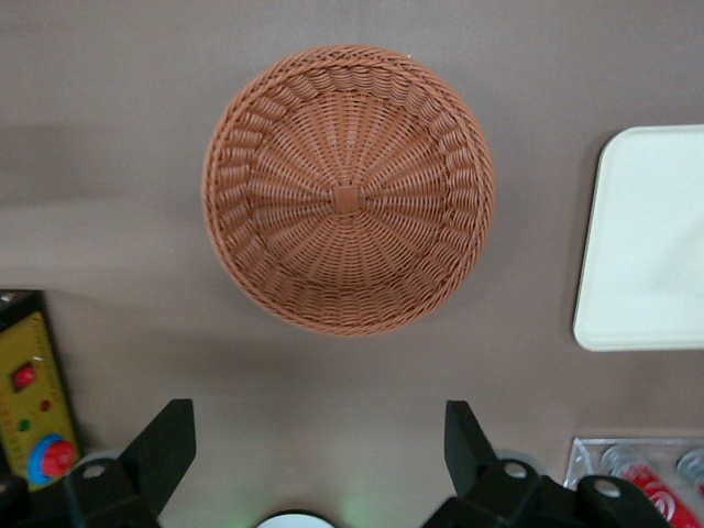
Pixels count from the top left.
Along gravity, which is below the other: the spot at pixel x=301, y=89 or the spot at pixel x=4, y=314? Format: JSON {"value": "spot at pixel x=301, y=89"}
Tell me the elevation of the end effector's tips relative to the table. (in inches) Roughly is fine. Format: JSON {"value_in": 13}
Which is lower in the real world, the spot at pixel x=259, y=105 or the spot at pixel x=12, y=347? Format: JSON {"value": "spot at pixel x=259, y=105"}
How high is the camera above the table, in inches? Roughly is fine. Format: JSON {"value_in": 19}
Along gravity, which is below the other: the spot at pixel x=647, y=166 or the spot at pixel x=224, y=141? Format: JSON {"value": "spot at pixel x=647, y=166"}
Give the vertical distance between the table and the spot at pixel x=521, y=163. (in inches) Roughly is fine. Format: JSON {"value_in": 0}
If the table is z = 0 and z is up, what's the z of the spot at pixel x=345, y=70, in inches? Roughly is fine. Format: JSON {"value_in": 2}
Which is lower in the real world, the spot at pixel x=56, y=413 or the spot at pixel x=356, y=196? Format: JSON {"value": "spot at pixel x=356, y=196"}
